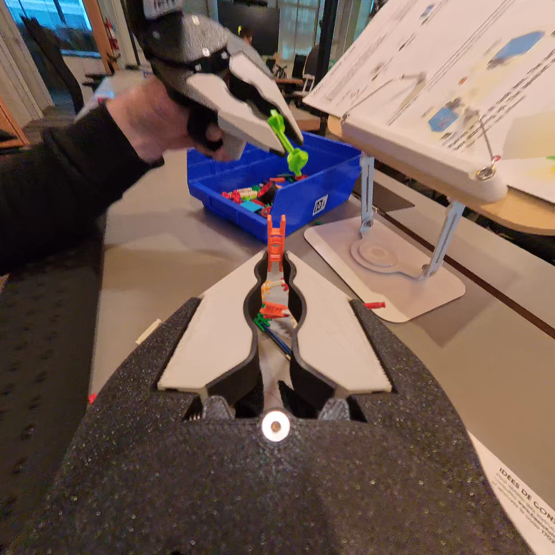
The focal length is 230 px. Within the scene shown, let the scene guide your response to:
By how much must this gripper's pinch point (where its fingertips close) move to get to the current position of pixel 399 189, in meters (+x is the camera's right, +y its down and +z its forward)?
(0.310, -0.208, 0.439)

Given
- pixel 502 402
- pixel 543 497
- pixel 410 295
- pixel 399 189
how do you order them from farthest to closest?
pixel 399 189 → pixel 410 295 → pixel 502 402 → pixel 543 497

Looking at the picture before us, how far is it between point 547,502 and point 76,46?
671.3 cm

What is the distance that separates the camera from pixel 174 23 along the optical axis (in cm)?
21.0

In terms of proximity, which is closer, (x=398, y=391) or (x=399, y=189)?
(x=398, y=391)

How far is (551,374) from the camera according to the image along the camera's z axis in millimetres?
254

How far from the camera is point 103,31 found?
10.856 ft

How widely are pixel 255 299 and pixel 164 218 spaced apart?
15.91 inches

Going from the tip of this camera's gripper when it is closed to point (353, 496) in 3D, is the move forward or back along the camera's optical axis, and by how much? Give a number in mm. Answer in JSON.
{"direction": "back", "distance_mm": 111}

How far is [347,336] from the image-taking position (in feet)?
0.257

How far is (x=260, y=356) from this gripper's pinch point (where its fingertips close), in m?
0.140

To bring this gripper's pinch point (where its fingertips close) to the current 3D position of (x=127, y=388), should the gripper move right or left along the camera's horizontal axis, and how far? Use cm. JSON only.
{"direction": "left", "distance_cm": 4.1}

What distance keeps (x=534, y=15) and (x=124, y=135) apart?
429mm

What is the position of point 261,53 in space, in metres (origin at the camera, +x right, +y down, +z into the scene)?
(-0.313, -4.286, 4.458)

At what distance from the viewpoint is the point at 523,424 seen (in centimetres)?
21.7

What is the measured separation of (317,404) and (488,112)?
298 millimetres

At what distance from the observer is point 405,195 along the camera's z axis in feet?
1.863

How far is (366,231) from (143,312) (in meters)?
0.377

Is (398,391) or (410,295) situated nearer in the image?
(398,391)

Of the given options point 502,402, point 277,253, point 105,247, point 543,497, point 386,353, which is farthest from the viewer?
point 105,247

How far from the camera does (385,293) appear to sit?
0.322 metres

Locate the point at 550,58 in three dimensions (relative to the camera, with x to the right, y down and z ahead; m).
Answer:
(0.230, -0.185, 0.197)

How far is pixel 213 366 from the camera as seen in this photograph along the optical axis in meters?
0.068

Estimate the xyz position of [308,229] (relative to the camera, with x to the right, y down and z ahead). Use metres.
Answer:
(0.057, -0.088, 0.426)

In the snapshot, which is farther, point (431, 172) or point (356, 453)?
point (431, 172)

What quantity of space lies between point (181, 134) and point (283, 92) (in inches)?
155.89

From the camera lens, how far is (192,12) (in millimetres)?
3901
